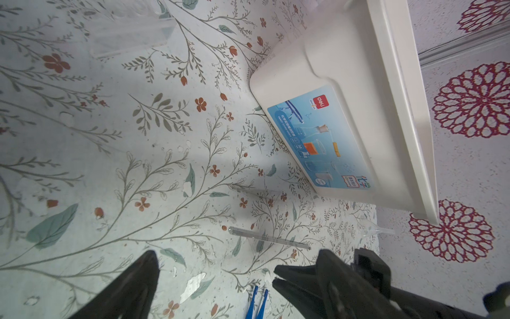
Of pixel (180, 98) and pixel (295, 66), pixel (295, 66) is higher.
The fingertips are 12 cm off the table.
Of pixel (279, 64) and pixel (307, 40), pixel (279, 64) is lower.
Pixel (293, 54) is 9 cm above the table.
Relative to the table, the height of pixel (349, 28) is 15 cm.
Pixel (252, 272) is 0 cm above the table.
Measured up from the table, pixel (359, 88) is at 14 cm.
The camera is 20 cm above the table.
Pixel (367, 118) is 14 cm above the table.
